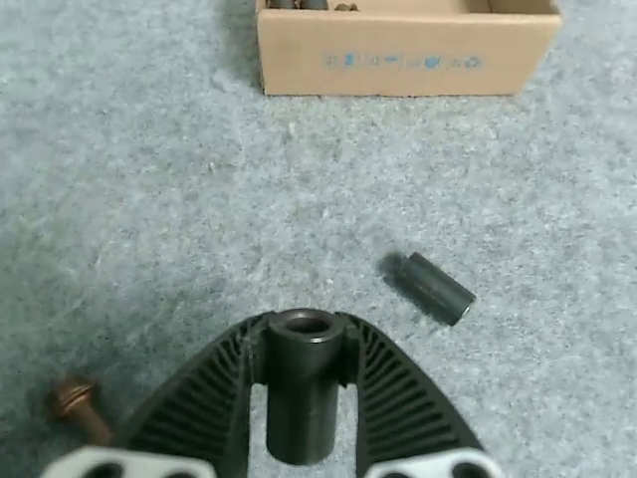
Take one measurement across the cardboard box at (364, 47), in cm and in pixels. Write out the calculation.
True size ≈ 15.0 cm
Opposite edges: (259, 47), (546, 47)
Size in the image = 546 - 259 = 287 px
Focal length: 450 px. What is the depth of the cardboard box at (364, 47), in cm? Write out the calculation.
Distance from the camera = focal length × true size / size in the image = 450 × 15.0 / 287 = 23.5 cm
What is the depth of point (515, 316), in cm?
20.6
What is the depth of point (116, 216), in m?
0.215
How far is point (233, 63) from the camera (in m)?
0.265
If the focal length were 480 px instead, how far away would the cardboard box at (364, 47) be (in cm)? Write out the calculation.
Distance from the camera = focal length × true size / size in the image = 480 × 15.0 / 287 = 25.1 cm
